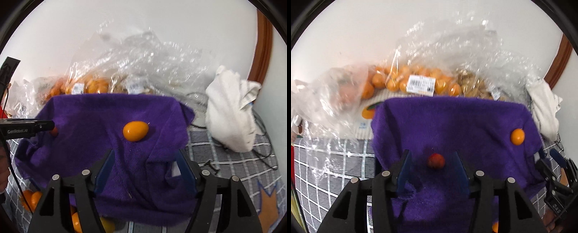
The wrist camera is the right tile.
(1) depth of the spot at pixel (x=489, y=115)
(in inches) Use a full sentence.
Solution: Measured from the camera, the spot at pixel (x=489, y=115) is 8.2 in away.
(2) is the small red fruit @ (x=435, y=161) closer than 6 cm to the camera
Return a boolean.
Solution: False
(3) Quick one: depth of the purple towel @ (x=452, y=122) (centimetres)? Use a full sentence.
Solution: The range from the camera to the purple towel @ (x=452, y=122) is 19.5 cm.
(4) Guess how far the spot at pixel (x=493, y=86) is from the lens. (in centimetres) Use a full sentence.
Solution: The camera sees the spot at pixel (x=493, y=86) at a depth of 22.2 cm.
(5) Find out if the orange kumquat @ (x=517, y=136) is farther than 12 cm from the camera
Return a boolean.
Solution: True
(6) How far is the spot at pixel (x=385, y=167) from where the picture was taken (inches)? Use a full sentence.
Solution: In this image, the depth of the spot at pixel (x=385, y=167) is roughly 4.7 in.
